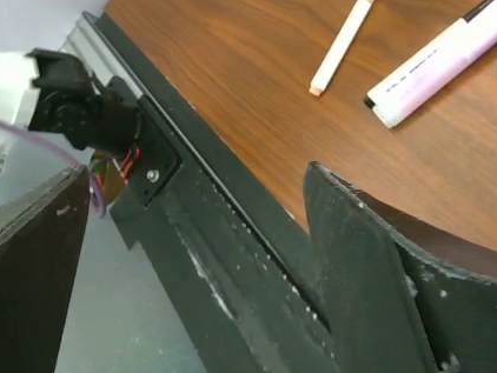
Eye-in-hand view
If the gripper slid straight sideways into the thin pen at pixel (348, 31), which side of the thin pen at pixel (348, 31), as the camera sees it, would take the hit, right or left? left
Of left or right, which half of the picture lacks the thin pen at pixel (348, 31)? left
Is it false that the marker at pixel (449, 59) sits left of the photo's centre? yes
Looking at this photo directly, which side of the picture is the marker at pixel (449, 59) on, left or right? right
